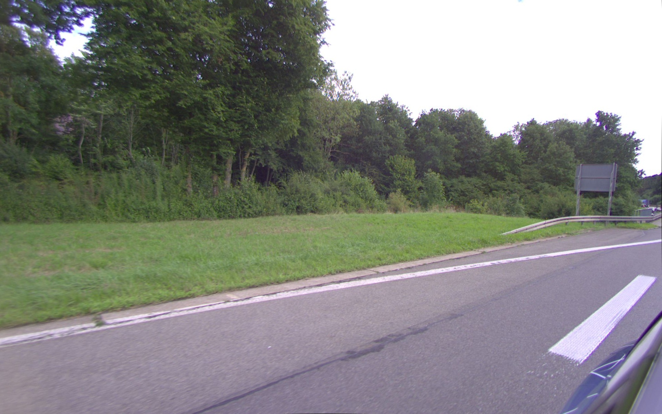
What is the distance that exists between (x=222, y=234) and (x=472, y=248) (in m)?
8.00

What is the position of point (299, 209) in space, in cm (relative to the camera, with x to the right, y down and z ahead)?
(-142, 33, 1786)

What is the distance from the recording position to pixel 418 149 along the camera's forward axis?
54572 millimetres

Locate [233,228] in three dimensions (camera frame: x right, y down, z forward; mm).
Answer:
(-3279, 865, 12120)

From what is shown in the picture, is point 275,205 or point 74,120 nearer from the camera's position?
point 275,205

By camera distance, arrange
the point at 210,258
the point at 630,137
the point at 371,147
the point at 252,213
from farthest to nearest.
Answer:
1. the point at 630,137
2. the point at 371,147
3. the point at 252,213
4. the point at 210,258

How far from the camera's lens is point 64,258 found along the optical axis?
21.6 ft

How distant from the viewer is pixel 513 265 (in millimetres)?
8268

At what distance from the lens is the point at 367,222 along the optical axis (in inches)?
633

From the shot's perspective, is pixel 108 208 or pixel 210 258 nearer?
pixel 210 258

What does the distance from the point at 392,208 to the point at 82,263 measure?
2023cm

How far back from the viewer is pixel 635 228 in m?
21.0

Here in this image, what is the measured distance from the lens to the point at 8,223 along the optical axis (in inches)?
460

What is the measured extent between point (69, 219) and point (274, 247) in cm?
888

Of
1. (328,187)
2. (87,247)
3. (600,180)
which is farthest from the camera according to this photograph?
(600,180)

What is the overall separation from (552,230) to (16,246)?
19.5 m

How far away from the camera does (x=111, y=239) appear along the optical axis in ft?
30.7

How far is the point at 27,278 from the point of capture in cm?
533

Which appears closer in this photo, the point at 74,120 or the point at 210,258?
the point at 210,258

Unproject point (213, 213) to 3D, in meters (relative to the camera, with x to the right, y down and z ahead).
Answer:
(-5.04, 0.43, 15.34)

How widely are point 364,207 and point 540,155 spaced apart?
170 ft

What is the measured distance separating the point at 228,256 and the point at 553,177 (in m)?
59.7

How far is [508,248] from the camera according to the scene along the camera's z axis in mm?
11284
